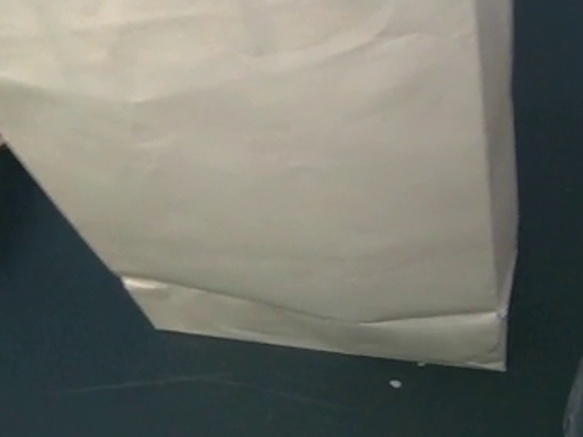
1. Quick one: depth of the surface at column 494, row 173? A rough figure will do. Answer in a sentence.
The depth of the surface at column 494, row 173 is 0.25 metres.
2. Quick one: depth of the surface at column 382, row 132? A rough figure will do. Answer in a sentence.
The depth of the surface at column 382, row 132 is 0.23 metres.
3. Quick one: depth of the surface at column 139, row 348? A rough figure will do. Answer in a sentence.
The depth of the surface at column 139, row 348 is 0.42 metres.
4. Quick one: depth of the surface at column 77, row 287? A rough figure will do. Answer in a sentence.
The depth of the surface at column 77, row 287 is 0.47 metres.
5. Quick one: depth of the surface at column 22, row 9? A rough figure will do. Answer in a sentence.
The depth of the surface at column 22, row 9 is 0.22 metres.
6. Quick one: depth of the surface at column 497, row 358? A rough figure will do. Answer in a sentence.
The depth of the surface at column 497, row 358 is 0.35 metres.
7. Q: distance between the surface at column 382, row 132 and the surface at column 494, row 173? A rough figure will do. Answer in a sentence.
In the real scene, the surface at column 382, row 132 and the surface at column 494, row 173 are separated by 0.05 metres, point to point.
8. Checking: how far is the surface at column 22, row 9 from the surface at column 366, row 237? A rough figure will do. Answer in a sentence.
The direct distance between the surface at column 22, row 9 and the surface at column 366, row 237 works out to 0.16 metres.
